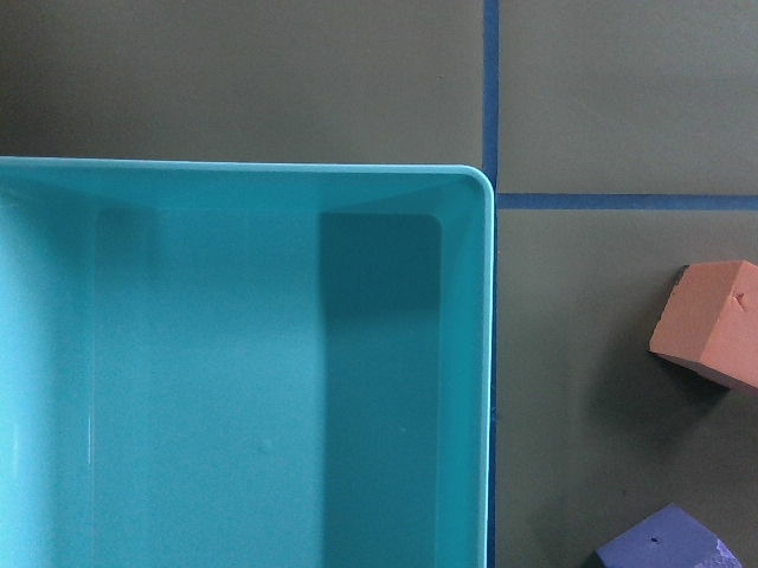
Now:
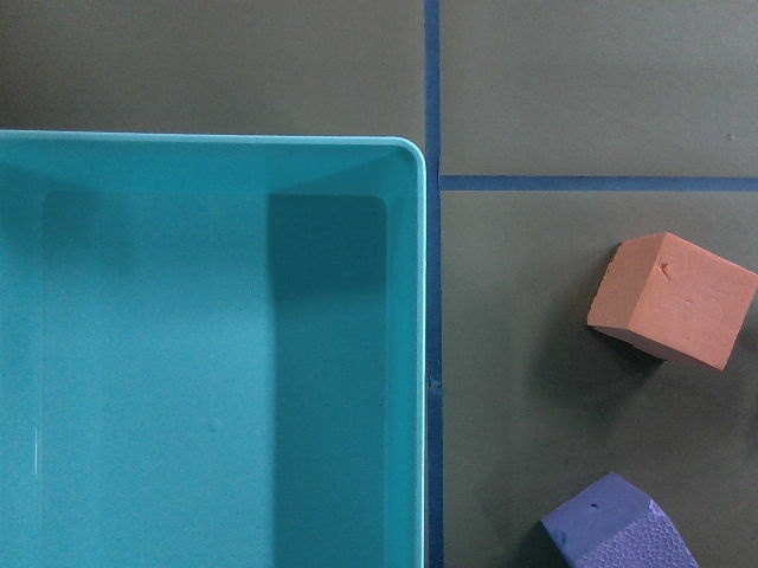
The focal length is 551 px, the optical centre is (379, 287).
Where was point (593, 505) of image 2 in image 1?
[654, 540]
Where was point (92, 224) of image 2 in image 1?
[142, 241]
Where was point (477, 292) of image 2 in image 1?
[534, 315]
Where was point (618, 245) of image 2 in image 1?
[685, 268]
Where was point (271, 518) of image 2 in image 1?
[319, 542]
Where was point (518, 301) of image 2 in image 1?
[576, 324]
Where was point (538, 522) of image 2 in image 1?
[593, 553]
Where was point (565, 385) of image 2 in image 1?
[624, 412]
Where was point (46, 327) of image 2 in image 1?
[96, 344]
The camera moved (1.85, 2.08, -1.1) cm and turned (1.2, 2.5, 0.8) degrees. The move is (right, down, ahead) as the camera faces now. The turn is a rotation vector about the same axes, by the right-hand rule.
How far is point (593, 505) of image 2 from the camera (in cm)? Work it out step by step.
Same point in image 1: (654, 540)
Lens distortion: small
Corrected for the turn = (654, 540) rotated by (-1.2, -2.5, -0.8) degrees = (631, 545)
Disparity in y = 545 - 505 = 40 px
Pixels from centre = 545 - 287 = 258 px
Depth = (focal length * move down - pixels from centre * move ahead) / disparity = (551 * 2.08 - 258 * (-1.1)) / 40 = (1146.08 - (-283.8)) / 40 = 1429.88 / 40 = 35.7 cm
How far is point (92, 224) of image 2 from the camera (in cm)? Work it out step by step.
Same point in image 1: (142, 241)
Lens distortion: small
Corrected for the turn = (142, 241) rotated by (-1.2, -2.5, -0.8) degrees = (113, 255)
Disparity in y = 255 - 224 = 31 px
Pixels from centre = 255 - 287 = -32 px
Depth = (focal length * move down - pixels from centre * move ahead) / disparity = (551 * 2.08 - (-32) * (-1.1)) / 31 = (1146.08 - 35.2) / 31 = 1110.88 / 31 = 35.8 cm
